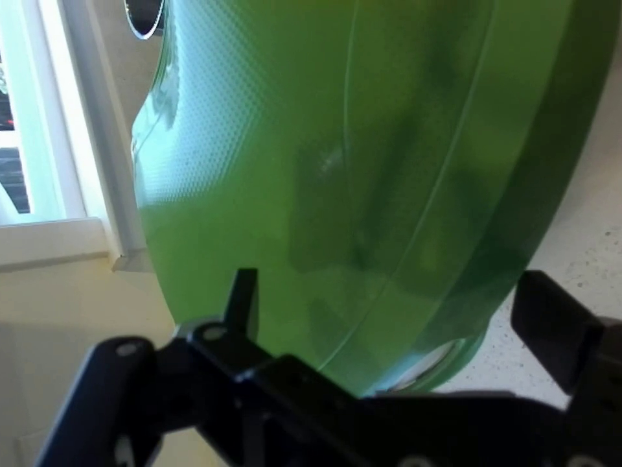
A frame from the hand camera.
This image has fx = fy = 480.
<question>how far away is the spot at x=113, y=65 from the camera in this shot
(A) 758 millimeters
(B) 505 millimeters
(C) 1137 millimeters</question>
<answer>(A) 758 millimeters</answer>
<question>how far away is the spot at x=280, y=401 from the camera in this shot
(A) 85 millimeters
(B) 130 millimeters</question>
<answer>(A) 85 millimeters</answer>
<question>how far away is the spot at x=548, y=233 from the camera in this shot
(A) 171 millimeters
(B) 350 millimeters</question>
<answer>(B) 350 millimeters</answer>
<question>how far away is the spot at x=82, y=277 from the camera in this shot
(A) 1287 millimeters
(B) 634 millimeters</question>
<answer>(B) 634 millimeters</answer>
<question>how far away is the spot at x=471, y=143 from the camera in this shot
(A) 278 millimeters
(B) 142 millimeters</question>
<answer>(B) 142 millimeters</answer>
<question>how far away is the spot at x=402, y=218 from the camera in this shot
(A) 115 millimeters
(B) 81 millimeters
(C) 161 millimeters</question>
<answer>(C) 161 millimeters</answer>
